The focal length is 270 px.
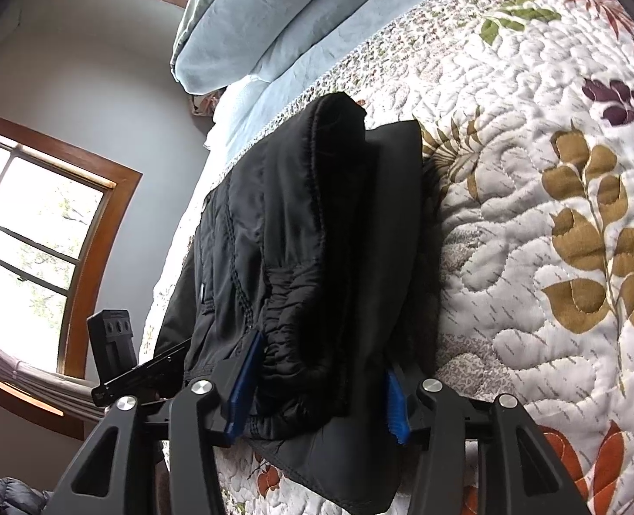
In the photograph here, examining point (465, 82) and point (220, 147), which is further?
point (220, 147)

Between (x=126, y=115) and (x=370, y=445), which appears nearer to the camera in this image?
(x=370, y=445)

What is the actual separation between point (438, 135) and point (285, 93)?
574 millimetres

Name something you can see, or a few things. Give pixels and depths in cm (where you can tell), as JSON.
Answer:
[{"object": "window", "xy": [33, 249]}, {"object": "pants", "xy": [308, 241], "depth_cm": 11.4}]

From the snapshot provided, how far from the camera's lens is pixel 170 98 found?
1.591m

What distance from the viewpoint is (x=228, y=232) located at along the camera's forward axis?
17.4 cm

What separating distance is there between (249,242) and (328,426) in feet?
0.337

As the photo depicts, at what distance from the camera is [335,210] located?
11.7 cm

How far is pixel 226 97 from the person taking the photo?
1012 millimetres

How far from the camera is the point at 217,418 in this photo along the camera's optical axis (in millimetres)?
62

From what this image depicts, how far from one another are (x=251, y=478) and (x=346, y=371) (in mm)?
199

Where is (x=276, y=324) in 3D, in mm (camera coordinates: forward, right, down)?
(106, -16, 27)

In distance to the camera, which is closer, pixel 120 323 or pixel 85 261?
pixel 120 323

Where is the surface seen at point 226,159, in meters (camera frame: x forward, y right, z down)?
(0.782, -0.289, -0.315)

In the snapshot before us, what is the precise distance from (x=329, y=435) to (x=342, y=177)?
11.5 centimetres

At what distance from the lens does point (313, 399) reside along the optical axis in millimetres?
96

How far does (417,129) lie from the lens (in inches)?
5.91

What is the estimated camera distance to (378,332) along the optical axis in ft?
0.329
